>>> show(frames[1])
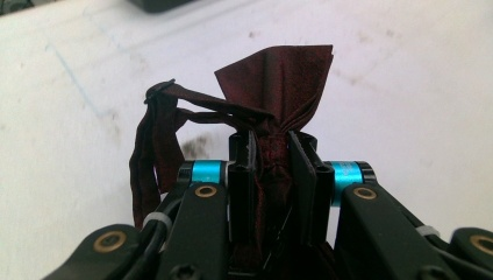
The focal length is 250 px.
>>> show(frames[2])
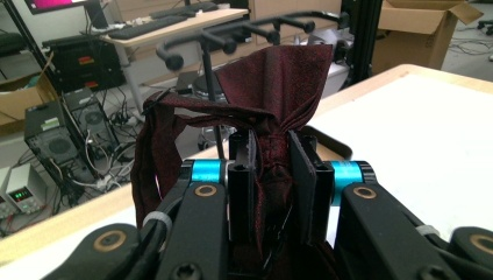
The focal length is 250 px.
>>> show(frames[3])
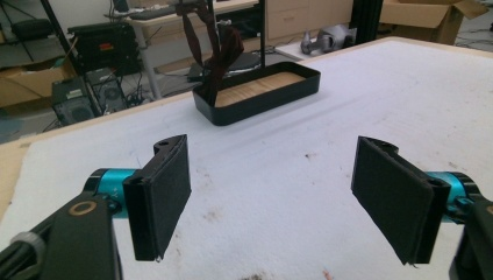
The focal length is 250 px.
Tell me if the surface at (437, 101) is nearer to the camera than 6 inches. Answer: No
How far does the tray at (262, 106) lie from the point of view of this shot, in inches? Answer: Roughly 14.7 inches
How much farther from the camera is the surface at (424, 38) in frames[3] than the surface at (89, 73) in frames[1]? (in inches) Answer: 58.9 inches
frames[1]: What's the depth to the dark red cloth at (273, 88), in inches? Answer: Roughly 4.7 inches
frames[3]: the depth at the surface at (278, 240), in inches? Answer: Roughly 8.1 inches
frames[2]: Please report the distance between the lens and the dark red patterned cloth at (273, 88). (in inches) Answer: Roughly 4.8 inches
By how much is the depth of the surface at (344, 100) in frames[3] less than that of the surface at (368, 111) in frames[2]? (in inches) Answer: 2.5 inches
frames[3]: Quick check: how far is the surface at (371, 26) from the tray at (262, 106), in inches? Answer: Roughly 51.7 inches
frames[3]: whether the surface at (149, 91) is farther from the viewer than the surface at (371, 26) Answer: Yes
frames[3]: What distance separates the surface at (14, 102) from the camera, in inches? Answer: Roughly 73.8 inches
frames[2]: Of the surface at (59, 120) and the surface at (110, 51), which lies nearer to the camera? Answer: The surface at (59, 120)
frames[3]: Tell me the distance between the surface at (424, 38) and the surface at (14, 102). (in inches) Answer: Roughly 117.9 inches
